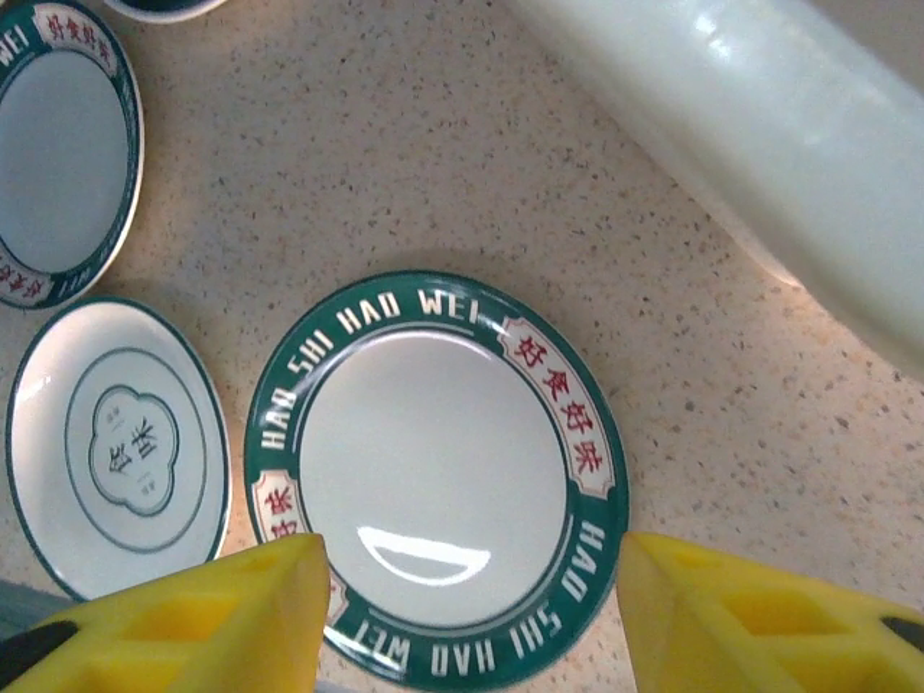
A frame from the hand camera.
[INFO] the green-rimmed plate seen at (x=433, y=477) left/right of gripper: left
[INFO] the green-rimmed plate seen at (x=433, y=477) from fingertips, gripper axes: left: 16 mm; down: 91 mm; forward: 136 mm
